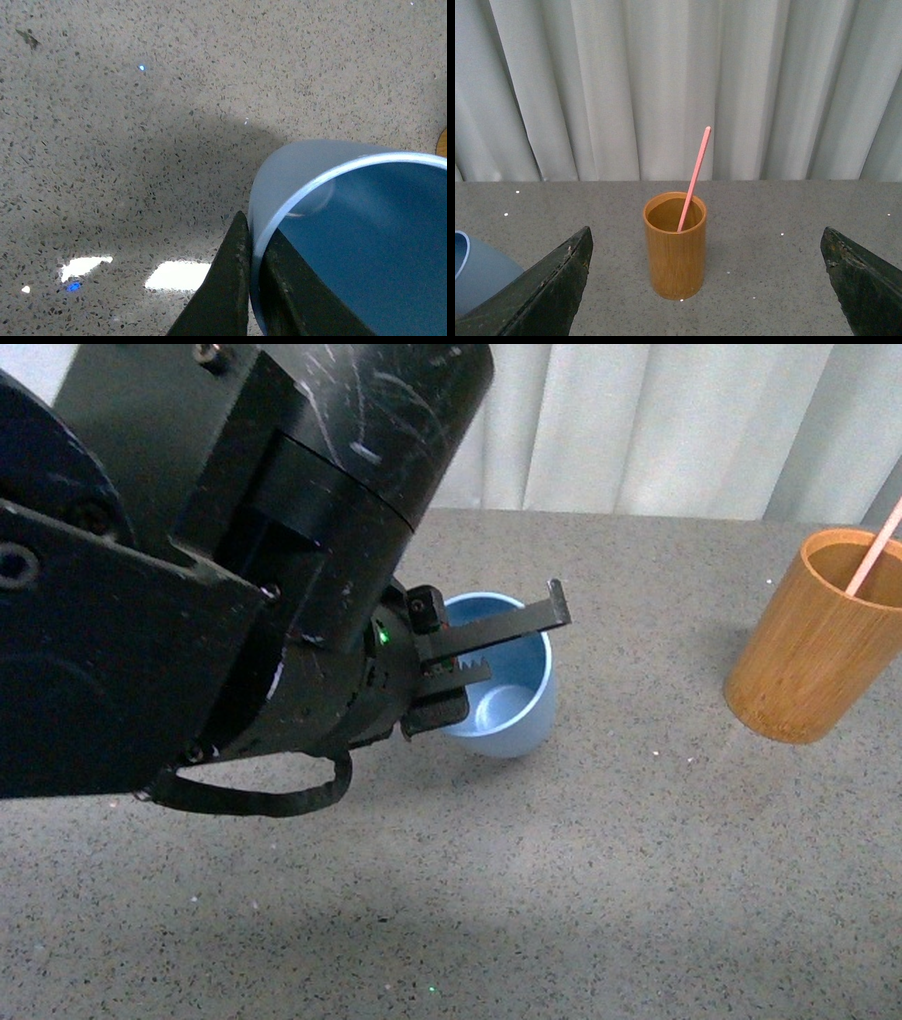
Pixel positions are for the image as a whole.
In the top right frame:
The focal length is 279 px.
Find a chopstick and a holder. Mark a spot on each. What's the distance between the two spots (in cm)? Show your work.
Chopstick: at (694, 179), depth ≈ 36.8 cm
Holder: at (675, 262), depth ≈ 34.3 cm
Difference in the image plane ≈ 10.6 cm
Depth difference = 36.8 - 34.3 = 2.5 cm
Total distance = sqrt(difference in the image plane^2 + depth difference^2) = sqrt(10.6^2 + 2.5^2) = 10.9 cm
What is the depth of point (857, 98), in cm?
56.9
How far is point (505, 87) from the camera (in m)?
0.54
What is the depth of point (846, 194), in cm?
59.5
